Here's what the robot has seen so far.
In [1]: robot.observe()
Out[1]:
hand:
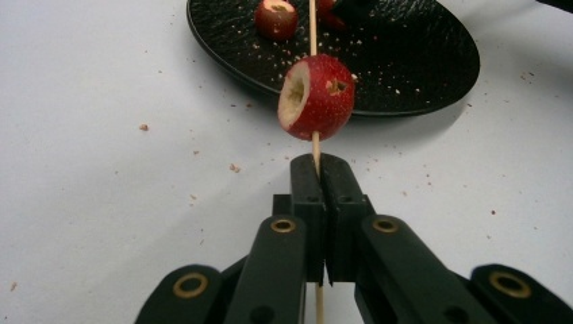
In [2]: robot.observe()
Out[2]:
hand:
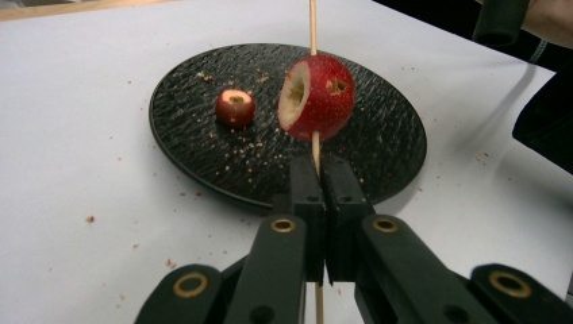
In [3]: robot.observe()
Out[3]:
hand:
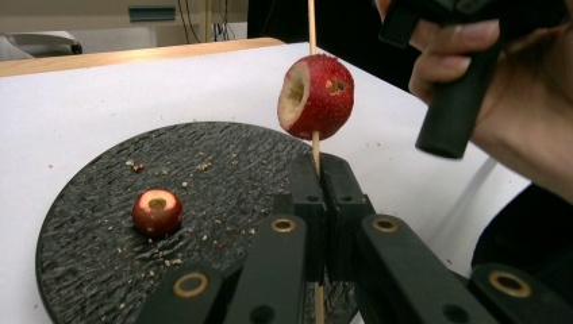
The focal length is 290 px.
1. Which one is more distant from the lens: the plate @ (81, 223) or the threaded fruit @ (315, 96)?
Farther: the plate
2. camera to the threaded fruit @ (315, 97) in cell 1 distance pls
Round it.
Around 8cm.
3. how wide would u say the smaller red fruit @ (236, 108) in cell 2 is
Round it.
3cm or so.
